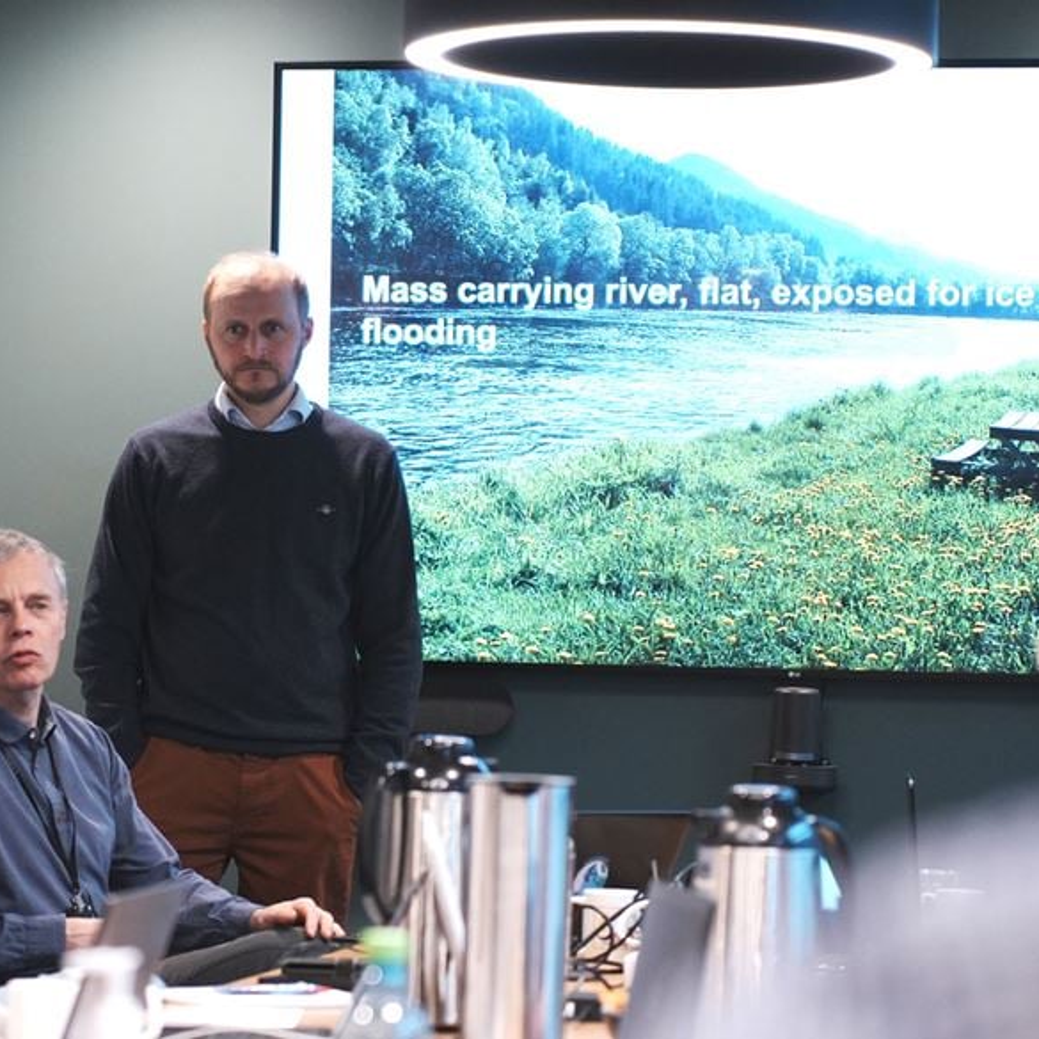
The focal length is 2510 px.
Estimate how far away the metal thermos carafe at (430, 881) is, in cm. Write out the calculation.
Edge pixels: (469, 738), (434, 1027)
True size ≈ 35.6 cm
Apparent size = √((469 - 434)² + (1027 - 738)²) = 291 px
Distance from the camera = focal length × true size / apparent size = 2510 × 35.6 / 291 = 307.1 cm
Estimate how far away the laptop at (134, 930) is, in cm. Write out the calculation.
Edge pixels: (175, 884), (140, 991)
True size ≈ 12.9 cm
Apparent size = √((175 - 140)² + (991 - 884)²) = 113 px
Distance from the camera = focal length × true size / apparent size = 2510 × 12.9 / 113 = 286.5 cm
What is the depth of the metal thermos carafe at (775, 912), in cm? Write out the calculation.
Edge pixels: (735, 784), (753, 1001)
True size ≈ 25.4 cm
Apparent size = √((753 - 735)² + (1001 - 784)²) = 218 px
Distance from the camera = focal length × true size / apparent size = 2510 × 25.4 / 218 = 292.4 cm
